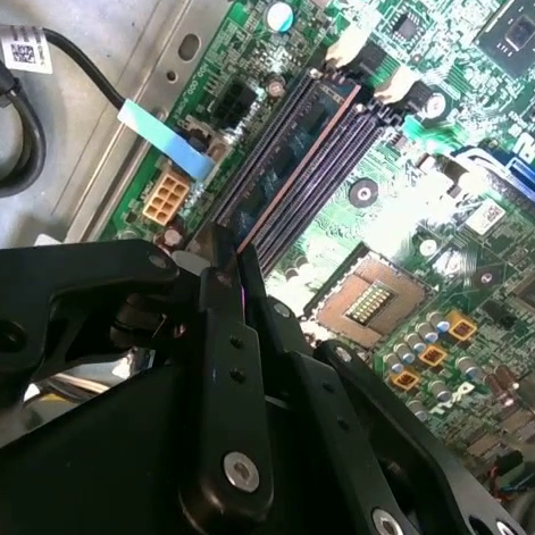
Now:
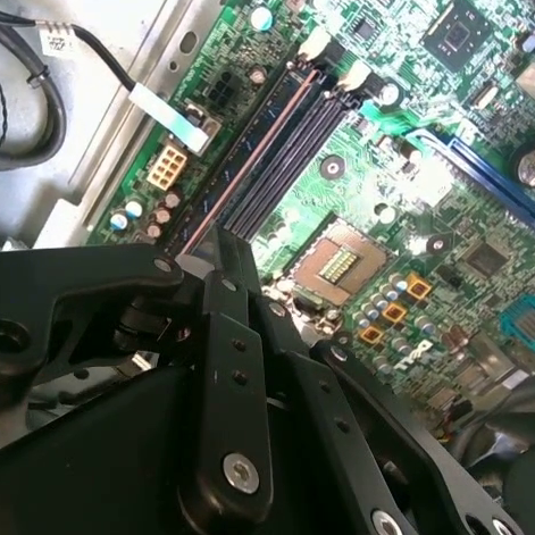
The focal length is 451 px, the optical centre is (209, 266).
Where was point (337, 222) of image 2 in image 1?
[369, 255]
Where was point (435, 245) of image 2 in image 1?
[483, 279]
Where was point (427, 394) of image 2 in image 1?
[467, 440]
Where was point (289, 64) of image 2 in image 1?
[313, 71]
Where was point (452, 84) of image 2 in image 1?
[512, 92]
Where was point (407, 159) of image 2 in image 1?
[453, 182]
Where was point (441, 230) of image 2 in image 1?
[490, 261]
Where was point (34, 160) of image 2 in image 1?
[9, 190]
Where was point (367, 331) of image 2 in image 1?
[401, 376]
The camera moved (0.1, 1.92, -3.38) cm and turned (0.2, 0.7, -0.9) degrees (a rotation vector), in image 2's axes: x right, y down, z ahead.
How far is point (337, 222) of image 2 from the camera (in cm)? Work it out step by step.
Same point in image 1: (369, 255)
Lens distortion: small
Without the rotation = (369, 255) rotated by (-0.2, -0.7, 0.9) degrees = (363, 259)
Disparity in y = 259 - 222 = 37 px
Pixels from centre = 259 - 266 = -7 px
Depth = (focal length × move down - pixels from centre × move ahead) / disparity = (451 × 1.92 - (-7) × (-3.38)) / 37 = (865.92 - 23.66) / 37 = 842.26 / 37 = 22.8 cm
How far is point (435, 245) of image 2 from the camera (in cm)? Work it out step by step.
Same point in image 1: (483, 279)
Lens distortion: small
Without the rotation = (483, 279) rotated by (-0.2, -0.7, 0.9) degrees = (475, 285)
Disparity in x = 475 - 435 = 40 px
Pixels from centre = 475 - 209 = 266 px
Depth = (focal length × move right - pixels from centre × move ahead) / disparity = (451 × 0.1 - 266 × (-3.38)) / 40 = (45.1 - (-899.08)) / 40 = 944.18 / 40 = 23.6 cm
